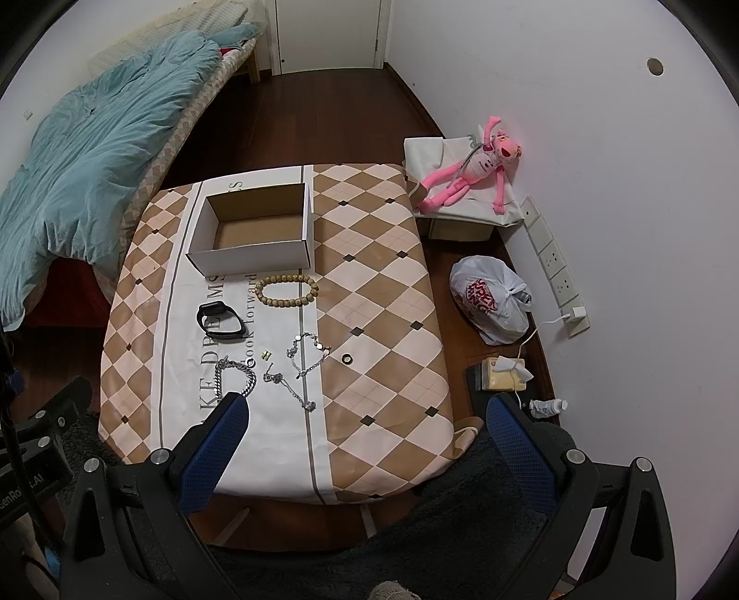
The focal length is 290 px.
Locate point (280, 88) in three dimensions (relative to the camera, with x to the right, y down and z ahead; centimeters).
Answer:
(-63.7, -165.8, 153.8)

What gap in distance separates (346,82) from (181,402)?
2245mm

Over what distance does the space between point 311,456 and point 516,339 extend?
2.527 feet

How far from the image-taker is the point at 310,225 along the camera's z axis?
428 millimetres

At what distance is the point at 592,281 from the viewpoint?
0.55 m

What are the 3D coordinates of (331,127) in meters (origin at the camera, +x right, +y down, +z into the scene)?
(-0.195, -1.022, 1.307)

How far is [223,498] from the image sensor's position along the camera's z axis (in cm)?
63.8

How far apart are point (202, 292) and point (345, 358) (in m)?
0.25

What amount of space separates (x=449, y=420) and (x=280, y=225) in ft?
1.33

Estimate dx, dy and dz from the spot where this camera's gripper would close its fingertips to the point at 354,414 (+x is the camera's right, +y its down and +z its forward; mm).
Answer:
(-18, 92, 220)

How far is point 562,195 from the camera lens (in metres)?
0.59

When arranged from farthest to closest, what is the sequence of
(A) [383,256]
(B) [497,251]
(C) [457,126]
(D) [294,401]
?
(C) [457,126] > (B) [497,251] > (A) [383,256] > (D) [294,401]

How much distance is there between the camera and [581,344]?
24.19 inches

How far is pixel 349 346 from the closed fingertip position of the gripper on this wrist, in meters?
0.26

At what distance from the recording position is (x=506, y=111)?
70.1cm

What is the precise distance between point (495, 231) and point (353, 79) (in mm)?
1740

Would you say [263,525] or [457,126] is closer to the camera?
[263,525]

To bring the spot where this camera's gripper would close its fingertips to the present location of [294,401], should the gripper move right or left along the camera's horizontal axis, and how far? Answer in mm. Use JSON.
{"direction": "left", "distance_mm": 95}

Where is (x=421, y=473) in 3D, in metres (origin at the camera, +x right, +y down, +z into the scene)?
(0.070, 0.206, 0.324)

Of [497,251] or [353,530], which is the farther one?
[497,251]

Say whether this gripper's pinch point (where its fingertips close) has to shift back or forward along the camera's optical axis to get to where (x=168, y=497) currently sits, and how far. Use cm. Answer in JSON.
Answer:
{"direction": "back", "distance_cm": 8.1}

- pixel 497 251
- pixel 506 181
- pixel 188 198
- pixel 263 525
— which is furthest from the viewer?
pixel 497 251

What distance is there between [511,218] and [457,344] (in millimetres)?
457

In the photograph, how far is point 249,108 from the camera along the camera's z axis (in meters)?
1.40

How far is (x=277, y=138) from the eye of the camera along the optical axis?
1248 millimetres

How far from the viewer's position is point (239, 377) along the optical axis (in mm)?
356
